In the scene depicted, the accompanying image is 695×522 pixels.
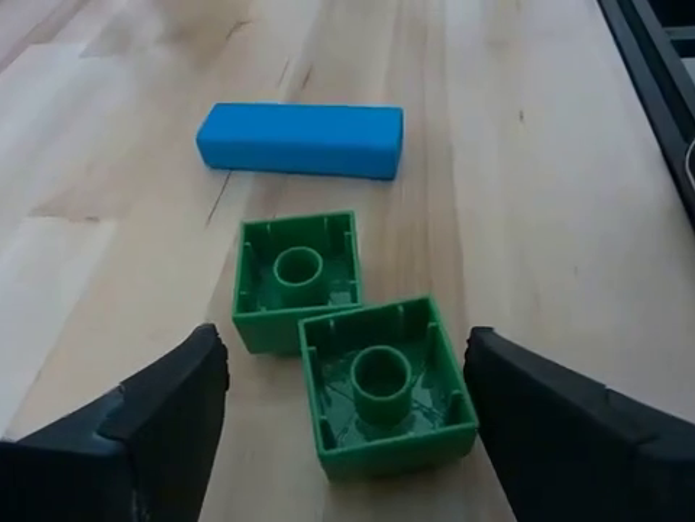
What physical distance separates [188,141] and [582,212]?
152 mm

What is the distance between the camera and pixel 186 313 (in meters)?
0.140

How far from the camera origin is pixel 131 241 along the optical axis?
16.1 cm

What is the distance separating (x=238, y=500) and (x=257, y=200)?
100 millimetres

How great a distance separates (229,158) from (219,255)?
4.3 centimetres

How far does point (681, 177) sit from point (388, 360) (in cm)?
11.9

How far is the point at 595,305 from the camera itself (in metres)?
0.134

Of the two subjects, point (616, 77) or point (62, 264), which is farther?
point (616, 77)

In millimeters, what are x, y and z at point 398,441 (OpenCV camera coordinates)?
(10, 35, 91)

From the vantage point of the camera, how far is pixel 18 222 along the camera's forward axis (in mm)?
171

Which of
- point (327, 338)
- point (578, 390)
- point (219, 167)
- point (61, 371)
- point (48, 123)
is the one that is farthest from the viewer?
point (48, 123)

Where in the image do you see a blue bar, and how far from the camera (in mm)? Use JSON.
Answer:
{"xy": [301, 139], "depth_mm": 165}

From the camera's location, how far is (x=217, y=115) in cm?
17.9

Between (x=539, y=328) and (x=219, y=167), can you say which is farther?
(x=219, y=167)

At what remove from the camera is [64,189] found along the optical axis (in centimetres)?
18.2

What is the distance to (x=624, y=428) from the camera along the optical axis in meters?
0.065

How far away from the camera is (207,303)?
0.142 m

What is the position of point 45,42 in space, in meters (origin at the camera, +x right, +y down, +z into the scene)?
(-0.185, -0.134, 0.271)
